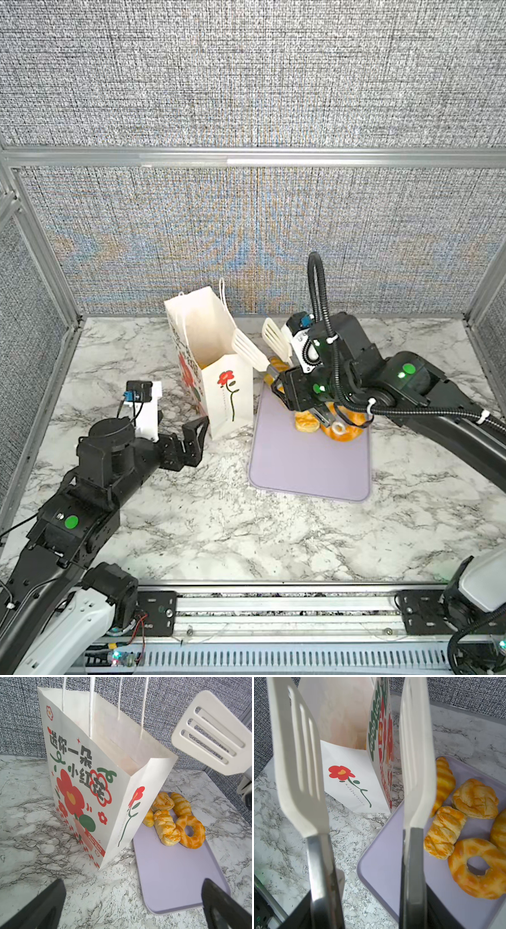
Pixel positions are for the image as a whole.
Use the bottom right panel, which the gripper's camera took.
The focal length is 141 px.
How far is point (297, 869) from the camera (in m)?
0.391
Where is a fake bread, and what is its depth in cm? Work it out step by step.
Location: (475, 799)
Opposite edges: (468, 817), (486, 785)
Size in the image = sqrt((486 - 468)**2 + (817 - 785)**2) = 37 px
True size ~ 7.4 cm
Distance = focal length * true size / size in the image = 141 * 7.4 / 37 = 28.2 cm
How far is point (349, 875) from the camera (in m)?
0.358
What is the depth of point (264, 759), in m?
0.586
